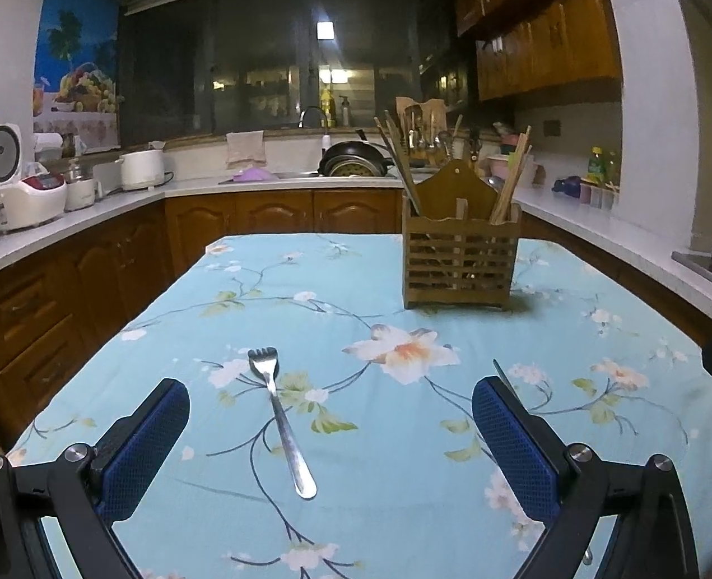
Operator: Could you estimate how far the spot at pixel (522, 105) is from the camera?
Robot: 5.8 ft.
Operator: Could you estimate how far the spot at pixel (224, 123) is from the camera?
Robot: 6.3 ft.
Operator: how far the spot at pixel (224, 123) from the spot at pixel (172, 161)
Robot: 1.4 ft.
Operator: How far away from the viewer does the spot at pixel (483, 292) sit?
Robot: 1.4 ft.
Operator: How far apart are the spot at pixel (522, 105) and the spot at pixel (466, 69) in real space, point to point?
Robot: 1.4 ft.
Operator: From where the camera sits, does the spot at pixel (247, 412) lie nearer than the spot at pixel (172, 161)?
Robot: Yes.
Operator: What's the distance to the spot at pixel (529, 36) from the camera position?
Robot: 3.6 ft.
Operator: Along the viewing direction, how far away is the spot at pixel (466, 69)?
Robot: 6.0 ft.
